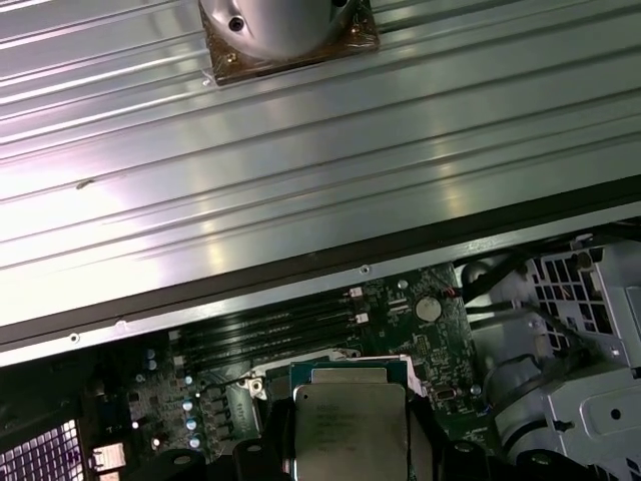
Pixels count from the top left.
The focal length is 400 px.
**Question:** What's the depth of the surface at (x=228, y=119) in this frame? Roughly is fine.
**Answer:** Around 37 centimeters.

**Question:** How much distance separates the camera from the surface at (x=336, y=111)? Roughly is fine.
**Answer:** Around 37 centimeters.

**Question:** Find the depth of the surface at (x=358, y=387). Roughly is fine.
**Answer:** Around 15 centimeters.

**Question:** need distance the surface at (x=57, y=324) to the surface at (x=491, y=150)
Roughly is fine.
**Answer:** Around 35 centimeters.

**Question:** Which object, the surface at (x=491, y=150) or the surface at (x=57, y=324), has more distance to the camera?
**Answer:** The surface at (x=491, y=150).

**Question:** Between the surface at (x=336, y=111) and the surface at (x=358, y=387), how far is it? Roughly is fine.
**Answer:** Around 28 centimeters.

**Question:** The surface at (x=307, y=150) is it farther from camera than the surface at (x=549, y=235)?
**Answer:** Yes.

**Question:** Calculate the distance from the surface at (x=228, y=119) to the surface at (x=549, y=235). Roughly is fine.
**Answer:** Around 29 centimeters.

